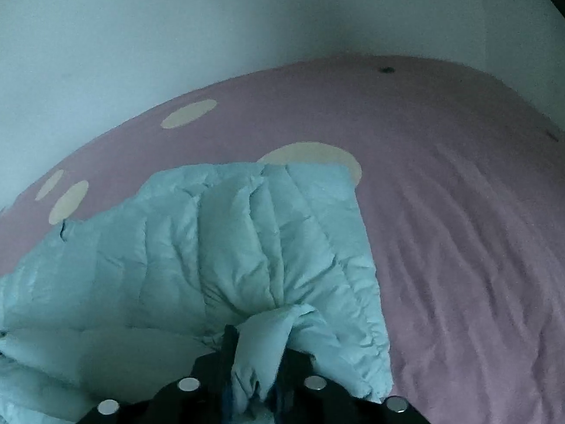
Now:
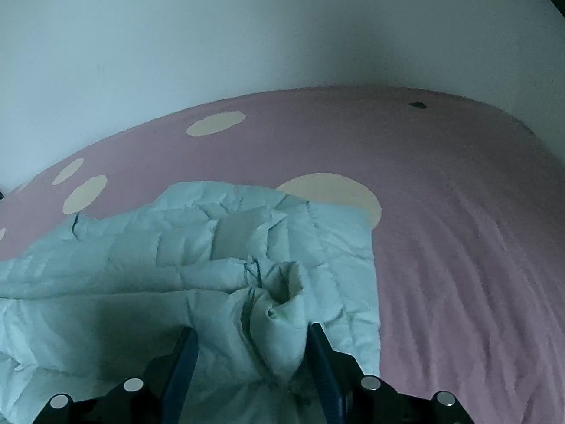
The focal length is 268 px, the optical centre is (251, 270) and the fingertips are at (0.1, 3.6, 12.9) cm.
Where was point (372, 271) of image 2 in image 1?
[360, 221]
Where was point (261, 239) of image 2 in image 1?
[243, 203]
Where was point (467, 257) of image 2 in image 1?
[454, 202]
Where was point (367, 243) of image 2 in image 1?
[350, 195]
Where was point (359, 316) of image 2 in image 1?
[353, 262]
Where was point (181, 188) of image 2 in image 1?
[162, 176]
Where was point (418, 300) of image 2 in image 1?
[411, 244]
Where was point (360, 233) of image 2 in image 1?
[343, 187]
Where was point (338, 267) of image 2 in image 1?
[324, 219]
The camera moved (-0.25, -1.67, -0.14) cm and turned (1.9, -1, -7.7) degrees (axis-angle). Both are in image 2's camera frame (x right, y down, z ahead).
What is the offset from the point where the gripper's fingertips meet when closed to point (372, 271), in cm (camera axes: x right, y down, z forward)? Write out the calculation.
Same point in image 1: (360, 221)
Lens distortion: too large to triangulate
Estimated depth ≈ 16.8 cm
Right of the camera ≈ 8.2 cm
Down from the camera ≈ 0.1 cm
From the fingertips = (right, down, depth) − fingertips = (8.2, 0.1, 16.8) − (0.1, 3.6, 12.9) = (8.1, -3.5, 3.9) cm
Would the fingertips close on that exact spot? no
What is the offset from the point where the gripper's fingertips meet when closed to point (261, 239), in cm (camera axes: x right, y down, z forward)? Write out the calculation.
Same point in image 1: (243, 203)
Lens distortion: small
Corrected for the turn = (243, 203) rotated by (-1.9, 1, 7.7) degrees = (256, 212)
Shift in y = 212 − 239 = -27 px
Pixels from centre = 212 − 270 = -58 px
Depth = (focal length × move down − pixels from centre × move ahead) ÷ shift = (268 × (-1.67) − (-58) × (-0.14)) ÷ (-27) = (-447.56 − 8.12) ÷ (-27) = -455.68 ÷ (-27) = 16.9 cm
Right of the camera = (x − centre x) × depth ÷ focal length = (261 − 251) × 16.9 ÷ 268 = 0.6 cm
Down from the camera = (y − centre y) × depth ÷ focal length = (239 − 270) × 16.9 ÷ 268 = -2.0 cm
From the fingertips = (right, down, depth) − fingertips = (0.6, -2.0, 16.9) − (0.1, 3.6, 12.9) = (0.5, -5.6, 4.0) cm
Would the fingertips close on that exact spot? no
